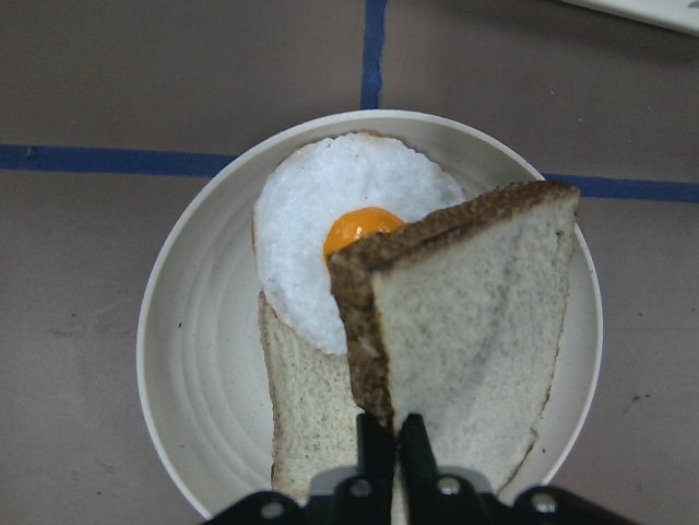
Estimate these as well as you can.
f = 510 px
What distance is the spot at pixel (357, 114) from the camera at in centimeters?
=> 19.8 cm
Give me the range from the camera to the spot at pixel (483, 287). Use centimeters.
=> 15.4 cm
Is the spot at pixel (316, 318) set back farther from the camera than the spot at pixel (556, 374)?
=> No
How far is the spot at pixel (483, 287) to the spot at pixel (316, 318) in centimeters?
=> 7.6 cm
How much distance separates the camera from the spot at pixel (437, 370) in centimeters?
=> 15.0 cm
